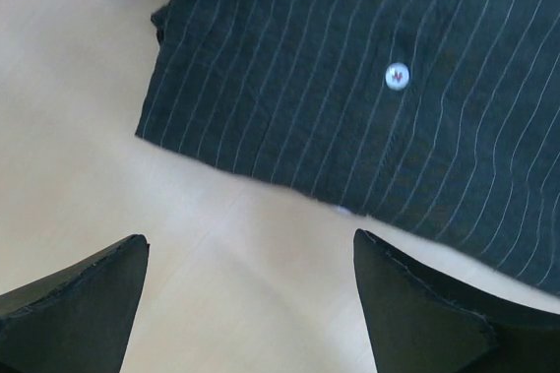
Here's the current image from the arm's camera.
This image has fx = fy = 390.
Suppose the small pale button near (x=397, y=75) is slid to the right in the camera's view while the gripper stays still. Relative to the gripper, is the small pale button near (x=397, y=75) moving toward it or away from it? Format: JSON
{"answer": "away from it"}
If an object at the centre and the small pale button near (x=397, y=75) were listed from right to left, would the small pale button near (x=397, y=75) be listed after or before the centre object? Format: JSON
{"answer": "before"}
